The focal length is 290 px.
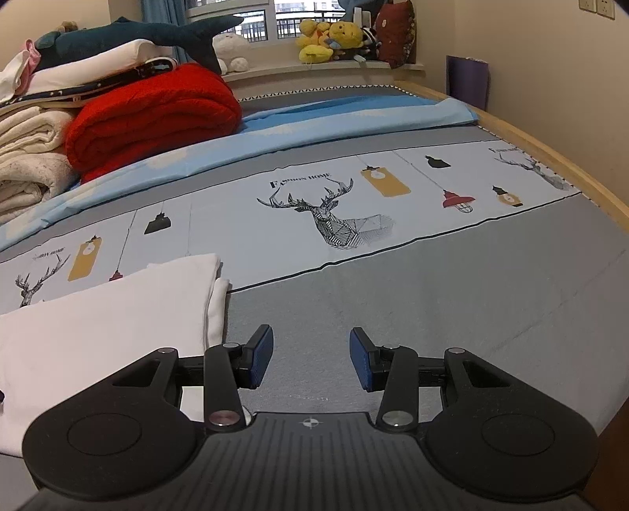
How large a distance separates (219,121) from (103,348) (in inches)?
28.23

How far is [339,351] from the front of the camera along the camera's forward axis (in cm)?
30.1

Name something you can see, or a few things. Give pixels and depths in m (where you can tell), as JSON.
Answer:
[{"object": "sill", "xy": [314, 70], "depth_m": 1.179}, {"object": "window", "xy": [274, 19]}, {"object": "beige wall", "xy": [530, 59]}, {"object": "bed", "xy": [491, 314], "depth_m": 0.312}]

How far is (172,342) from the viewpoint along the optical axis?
0.312m

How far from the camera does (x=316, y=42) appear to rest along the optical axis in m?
1.171

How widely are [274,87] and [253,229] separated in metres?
1.051

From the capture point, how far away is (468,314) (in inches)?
12.49

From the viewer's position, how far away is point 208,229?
0.486 m

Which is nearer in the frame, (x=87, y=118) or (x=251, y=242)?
(x=251, y=242)

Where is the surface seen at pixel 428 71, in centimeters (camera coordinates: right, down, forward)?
(62.0, -101.8, 122.4)

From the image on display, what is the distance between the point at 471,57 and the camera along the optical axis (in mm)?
1051

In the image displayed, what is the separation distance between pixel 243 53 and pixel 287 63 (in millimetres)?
229

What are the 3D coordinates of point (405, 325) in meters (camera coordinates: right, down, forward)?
(0.107, 0.069, 0.316)

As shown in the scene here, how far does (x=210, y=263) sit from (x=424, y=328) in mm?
299

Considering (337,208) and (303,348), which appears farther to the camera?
(337,208)

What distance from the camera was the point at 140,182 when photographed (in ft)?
2.110

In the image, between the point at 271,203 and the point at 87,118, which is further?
the point at 87,118

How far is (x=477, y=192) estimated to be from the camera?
0.516 metres
